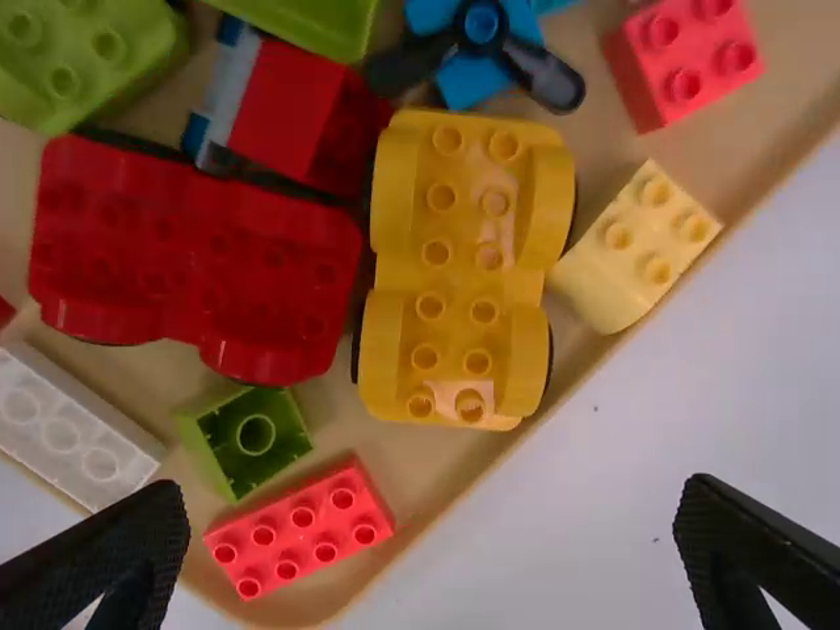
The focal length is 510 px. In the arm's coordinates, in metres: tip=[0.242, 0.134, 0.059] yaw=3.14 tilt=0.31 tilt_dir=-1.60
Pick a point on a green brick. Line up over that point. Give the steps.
Green brick: at (246, 440)
Where the gripper would land: (431, 398)
Offset right in the picture: about -0.063 m
Offset up in the picture: about -0.017 m
Picture right, in the arm's axes = (cos(yaw), sin(yaw)) = (cos(3.14), sin(3.14)) = (-1.000, 0.002)
Picture up, in the arm's axes = (-sin(yaw), cos(yaw)) = (-0.002, -1.000)
Move = offset right * picture right + offset up * picture up = -0.063 * (-1.000, 0.002) + (-0.017) * (-0.002, -1.000) = (0.063, 0.017) m
Target = tip + move = (0.242, 0.134) + (0.063, 0.017) = (0.305, 0.151) m
Distance to move = sqrt(0.063^2 + 0.017^2) = 0.065 m
Lined up before the move (within 0.02 m)? 0.065 >= 0.02, so no
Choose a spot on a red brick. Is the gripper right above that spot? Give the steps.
Red brick: at (299, 529)
Where the gripper would land: (431, 398)
Offset right in the picture: about -0.048 m
Offset up in the picture: about -0.053 m
Picture right, in the arm's axes = (cos(yaw), sin(yaw)) = (cos(3.14), sin(3.14)) = (-1.000, 0.002)
Picture up, in the arm's axes = (-sin(yaw), cos(yaw)) = (-0.002, -1.000)
Move = offset right * picture right + offset up * picture up = -0.048 * (-1.000, 0.002) + (-0.053) * (-0.002, -1.000) = (0.048, 0.053) m
Target = tip + move = (0.242, 0.134) + (0.048, 0.053) = (0.290, 0.187) m
Distance to move = sqrt(0.048^2 + 0.053^2) = 0.072 m
Lined up (within 0.02 m)? 0.072 >= 0.02, so no
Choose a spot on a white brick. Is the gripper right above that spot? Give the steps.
White brick: at (72, 425)
Where the gripper would land: (431, 398)
Offset right in the picture: about -0.123 m
Offset up in the picture: about -0.012 m
Picture right, in the arm's axes = (cos(yaw), sin(yaw)) = (cos(3.14), sin(3.14)) = (-1.000, 0.002)
Picture up, in the arm's axes = (-sin(yaw), cos(yaw)) = (-0.002, -1.000)
Move = offset right * picture right + offset up * picture up = -0.123 * (-1.000, 0.002) + (-0.012) * (-0.002, -1.000) = (0.123, 0.012) m
Target = tip + move = (0.242, 0.134) + (0.123, 0.012) = (0.365, 0.146) m
Distance to move = sqrt(0.123^2 + 0.012^2) = 0.124 m
Lined up (within 0.02 m)? 0.124 >= 0.02, so no
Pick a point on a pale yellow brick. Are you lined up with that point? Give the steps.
Pale yellow brick: at (642, 251)
Where the gripper would land: (431, 398)
Offset right in the picture: about 0.063 m
Offset up in the picture: about 0.045 m
Picture right, in the arm's axes = (cos(yaw), sin(yaw)) = (cos(3.14), sin(3.14)) = (-1.000, 0.002)
Picture up, in the arm's axes = (-sin(yaw), cos(yaw)) = (-0.002, -1.000)
Move = offset right * picture right + offset up * picture up = 0.063 * (-1.000, 0.002) + 0.045 * (-0.002, -1.000) = (-0.063, -0.045) m
Target = tip + move = (0.242, 0.134) + (-0.063, -0.045) = (0.179, 0.089) m
Distance to move = sqrt((-0.063)^2 + (-0.045)^2) = 0.077 m
Lined up (within 0.02 m)? 0.077 >= 0.02, so no
